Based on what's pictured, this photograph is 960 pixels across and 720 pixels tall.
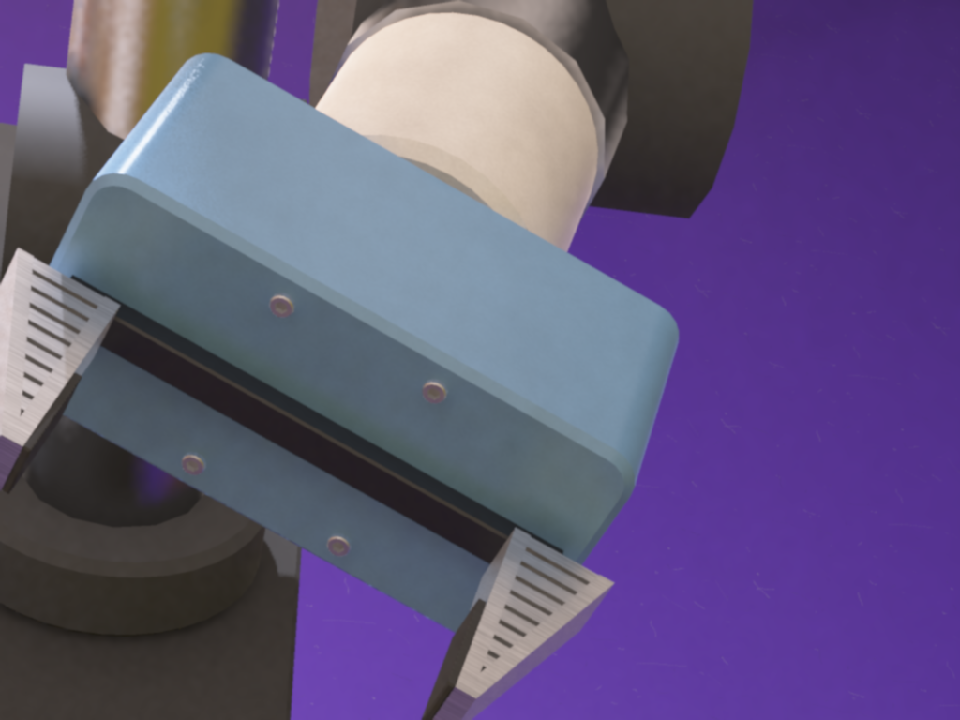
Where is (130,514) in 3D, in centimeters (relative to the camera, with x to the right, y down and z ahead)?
(-13.1, 5.8, 92.4)

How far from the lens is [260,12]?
853 mm

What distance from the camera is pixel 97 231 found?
0.478 metres

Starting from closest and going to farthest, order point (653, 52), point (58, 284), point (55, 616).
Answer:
point (58, 284) → point (653, 52) → point (55, 616)

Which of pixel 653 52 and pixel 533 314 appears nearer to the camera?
pixel 533 314

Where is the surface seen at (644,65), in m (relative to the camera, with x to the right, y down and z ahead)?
(0.042, -0.075, 0.622)

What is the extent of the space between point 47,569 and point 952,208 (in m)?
2.408

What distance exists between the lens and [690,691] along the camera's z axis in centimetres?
220.7

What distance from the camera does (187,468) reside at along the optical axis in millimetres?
501

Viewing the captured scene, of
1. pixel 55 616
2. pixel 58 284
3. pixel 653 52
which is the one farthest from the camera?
pixel 55 616

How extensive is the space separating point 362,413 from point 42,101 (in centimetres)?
40.1

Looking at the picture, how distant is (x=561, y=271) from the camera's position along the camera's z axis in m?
0.519

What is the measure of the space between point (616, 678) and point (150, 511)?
4.330ft

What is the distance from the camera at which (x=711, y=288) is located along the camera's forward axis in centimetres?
286.3

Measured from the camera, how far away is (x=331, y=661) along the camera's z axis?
2146 mm

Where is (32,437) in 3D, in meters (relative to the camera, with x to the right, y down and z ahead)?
(-0.080, 0.014, 0.441)

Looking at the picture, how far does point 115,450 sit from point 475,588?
1.398 feet

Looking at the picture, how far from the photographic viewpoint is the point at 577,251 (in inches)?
113.27

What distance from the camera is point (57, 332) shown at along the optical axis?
465mm

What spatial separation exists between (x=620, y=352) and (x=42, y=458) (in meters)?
0.460

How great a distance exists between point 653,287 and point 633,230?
13.4 cm

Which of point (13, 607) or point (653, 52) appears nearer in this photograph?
point (653, 52)
